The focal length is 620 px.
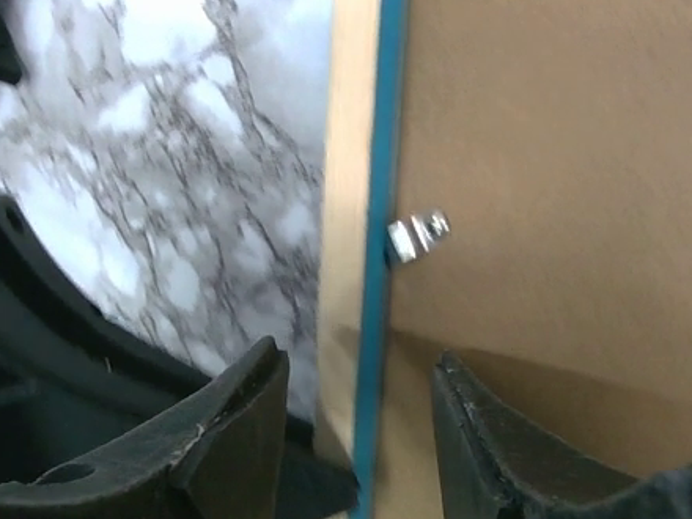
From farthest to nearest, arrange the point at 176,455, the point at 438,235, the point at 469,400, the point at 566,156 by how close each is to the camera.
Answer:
the point at 438,235 → the point at 566,156 → the point at 469,400 → the point at 176,455

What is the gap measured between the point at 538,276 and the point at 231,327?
125 mm

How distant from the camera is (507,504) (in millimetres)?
66

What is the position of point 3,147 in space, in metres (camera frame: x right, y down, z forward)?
(-0.179, -0.059, 0.334)

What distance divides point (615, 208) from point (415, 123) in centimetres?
5.2

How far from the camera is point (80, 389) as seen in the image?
131 millimetres

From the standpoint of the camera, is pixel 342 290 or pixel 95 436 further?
pixel 342 290

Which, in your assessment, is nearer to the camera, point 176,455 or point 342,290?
point 176,455

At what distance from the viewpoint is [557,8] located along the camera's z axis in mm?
125

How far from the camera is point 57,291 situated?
15.8 centimetres

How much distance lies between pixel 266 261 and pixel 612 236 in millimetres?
118

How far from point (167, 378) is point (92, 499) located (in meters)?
0.11

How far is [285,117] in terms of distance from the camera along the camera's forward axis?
0.20 meters

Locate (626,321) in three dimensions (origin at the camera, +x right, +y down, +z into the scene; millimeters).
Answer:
(57, 13, 122)

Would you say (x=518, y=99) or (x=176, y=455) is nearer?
(x=176, y=455)

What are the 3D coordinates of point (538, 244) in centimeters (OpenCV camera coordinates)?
(4.2, -0.3, 13.3)

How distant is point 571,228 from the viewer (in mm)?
128

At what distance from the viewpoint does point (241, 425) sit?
10.5cm

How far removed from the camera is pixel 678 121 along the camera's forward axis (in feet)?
0.37

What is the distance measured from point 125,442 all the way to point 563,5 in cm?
11.4

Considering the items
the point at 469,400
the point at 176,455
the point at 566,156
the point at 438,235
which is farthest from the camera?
the point at 438,235

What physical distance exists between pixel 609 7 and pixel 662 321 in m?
0.06

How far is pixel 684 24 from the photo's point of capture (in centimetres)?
10.9
